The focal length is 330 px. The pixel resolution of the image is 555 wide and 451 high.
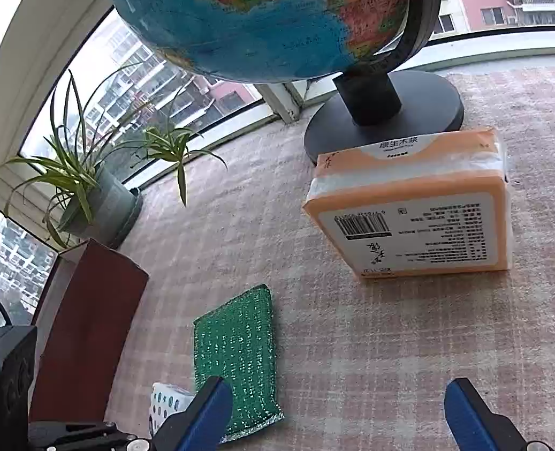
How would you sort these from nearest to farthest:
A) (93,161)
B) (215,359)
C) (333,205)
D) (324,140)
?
1. (333,205)
2. (215,359)
3. (324,140)
4. (93,161)

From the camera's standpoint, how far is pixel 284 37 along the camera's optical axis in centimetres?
16.6

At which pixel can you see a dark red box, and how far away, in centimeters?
[84,328], 34.0 centimeters

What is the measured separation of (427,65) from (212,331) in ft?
1.240

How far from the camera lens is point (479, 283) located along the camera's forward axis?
17.7 cm

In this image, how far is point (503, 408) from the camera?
12.5 cm

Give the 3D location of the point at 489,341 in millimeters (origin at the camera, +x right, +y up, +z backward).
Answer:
(121, -63, -152)

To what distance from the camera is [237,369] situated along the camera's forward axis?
0.741ft

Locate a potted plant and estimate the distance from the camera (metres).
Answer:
[90,189], 0.509 metres

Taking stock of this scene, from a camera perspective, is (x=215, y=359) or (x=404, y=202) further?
(x=215, y=359)

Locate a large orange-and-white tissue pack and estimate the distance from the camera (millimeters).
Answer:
(416, 221), 156 millimeters

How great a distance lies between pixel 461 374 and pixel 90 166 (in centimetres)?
60.8

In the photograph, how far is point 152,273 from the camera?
0.427 metres

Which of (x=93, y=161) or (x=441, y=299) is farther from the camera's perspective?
(x=93, y=161)

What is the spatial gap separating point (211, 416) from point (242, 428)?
138 mm

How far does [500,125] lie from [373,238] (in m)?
0.188

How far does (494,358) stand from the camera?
14.5 cm

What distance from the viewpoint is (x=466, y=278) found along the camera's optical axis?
183mm

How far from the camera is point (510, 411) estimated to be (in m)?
0.121

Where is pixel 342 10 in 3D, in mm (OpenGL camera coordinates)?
(28, 119, -150)

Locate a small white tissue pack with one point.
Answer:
[170, 400]
